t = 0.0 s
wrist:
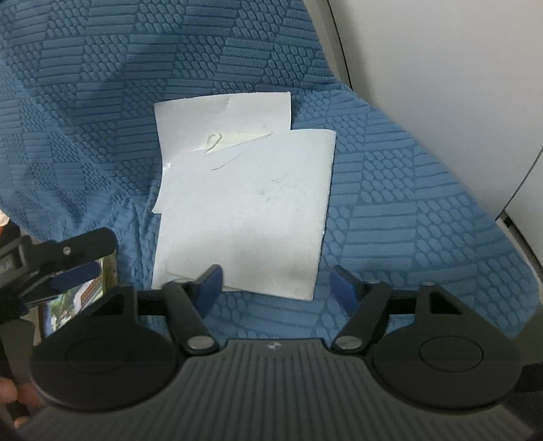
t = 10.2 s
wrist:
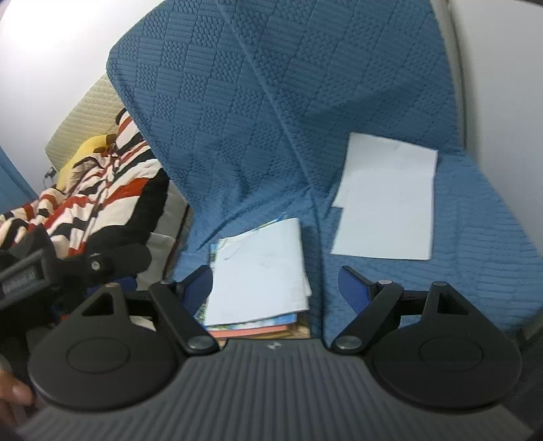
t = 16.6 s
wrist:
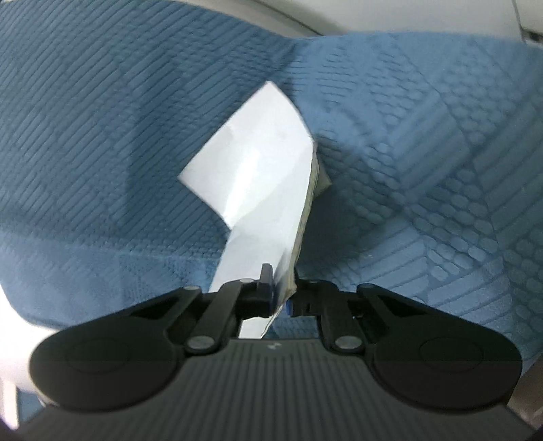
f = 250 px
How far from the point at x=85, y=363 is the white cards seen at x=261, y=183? Approx. 285 mm
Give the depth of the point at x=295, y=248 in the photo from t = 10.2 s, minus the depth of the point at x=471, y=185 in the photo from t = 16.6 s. 287 mm
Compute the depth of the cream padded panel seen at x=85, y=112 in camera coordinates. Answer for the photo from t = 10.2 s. Approx. 1298 mm
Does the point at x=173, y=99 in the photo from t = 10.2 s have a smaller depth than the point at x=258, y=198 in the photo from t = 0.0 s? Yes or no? No
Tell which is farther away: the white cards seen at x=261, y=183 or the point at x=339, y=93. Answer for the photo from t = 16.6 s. The white cards seen at x=261, y=183
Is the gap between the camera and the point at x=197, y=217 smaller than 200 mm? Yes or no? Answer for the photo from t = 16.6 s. No
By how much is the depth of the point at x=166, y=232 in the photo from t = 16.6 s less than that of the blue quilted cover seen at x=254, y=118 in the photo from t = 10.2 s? 142 mm
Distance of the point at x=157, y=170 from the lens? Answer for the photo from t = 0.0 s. Approx. 341 mm
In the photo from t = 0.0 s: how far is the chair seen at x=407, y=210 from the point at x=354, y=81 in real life Approx. 313 mm
